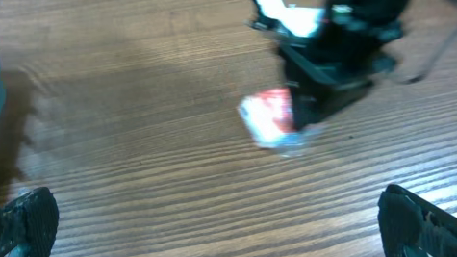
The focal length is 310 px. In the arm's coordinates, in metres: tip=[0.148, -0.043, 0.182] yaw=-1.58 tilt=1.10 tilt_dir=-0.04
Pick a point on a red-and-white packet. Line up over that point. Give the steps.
Red-and-white packet: at (264, 108)
Spot straight below the gripper: below the picture
Gap right in the picture ≈ 0.063 m
Gap up in the picture ≈ 0.172 m
Picture right, in the arm's axes = (cos(yaw), sin(yaw)) = (cos(-1.58), sin(-1.58)) = (-0.009, -1.000)
Picture up, in the arm's axes = (-sin(yaw), cos(yaw)) = (1.000, -0.009)
Move = gap right * picture right + gap up * picture up = 0.063 * (-0.009, -1.000) + 0.172 * (1.000, -0.009) = (0.171, -0.065) m
Target = tip + move = (0.148, -0.043) + (0.171, -0.065) = (0.319, -0.108) m
Length of the move = sqrt(0.171^2 + (-0.065)^2) = 0.183 m
Lined up already (within 0.02 m)? 0.183 >= 0.02, so no
